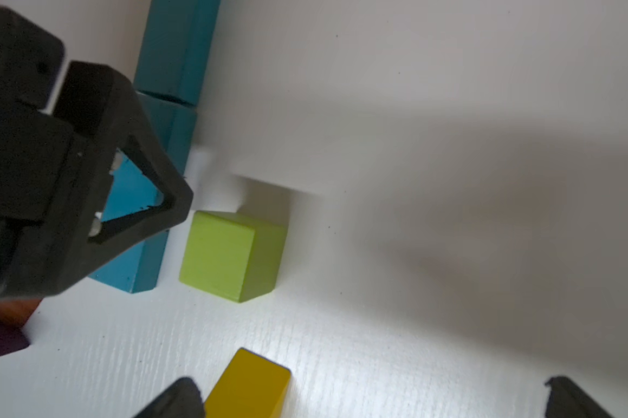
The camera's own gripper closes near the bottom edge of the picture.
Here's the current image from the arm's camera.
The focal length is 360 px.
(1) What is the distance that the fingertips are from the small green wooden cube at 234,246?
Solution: 8.4 centimetres
